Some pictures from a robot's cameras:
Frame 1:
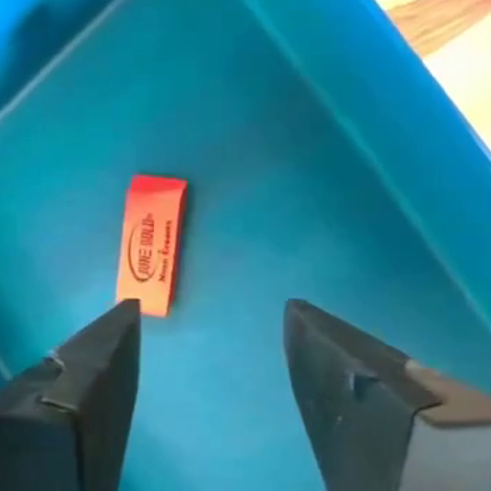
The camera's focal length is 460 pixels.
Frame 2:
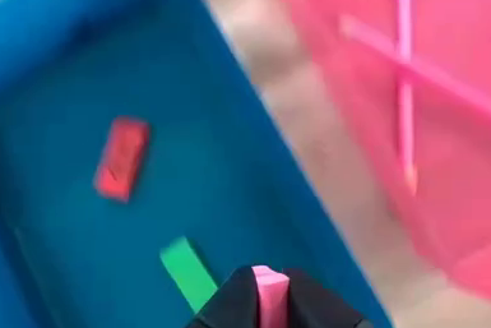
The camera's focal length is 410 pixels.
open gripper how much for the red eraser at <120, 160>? 3 centimetres
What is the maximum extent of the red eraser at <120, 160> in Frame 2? 5 centimetres
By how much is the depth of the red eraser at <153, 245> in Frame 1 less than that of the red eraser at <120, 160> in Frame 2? 9 centimetres
